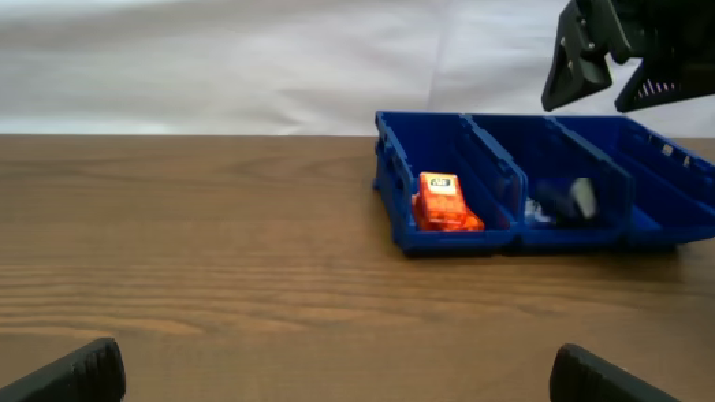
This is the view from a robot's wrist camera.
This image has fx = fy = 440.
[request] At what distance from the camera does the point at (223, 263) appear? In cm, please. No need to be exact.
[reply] 37
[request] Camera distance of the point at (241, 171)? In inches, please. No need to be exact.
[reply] 20
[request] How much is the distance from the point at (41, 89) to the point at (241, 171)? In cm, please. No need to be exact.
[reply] 28
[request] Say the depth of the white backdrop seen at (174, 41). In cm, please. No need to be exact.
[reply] 52
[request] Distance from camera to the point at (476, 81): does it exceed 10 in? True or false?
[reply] true
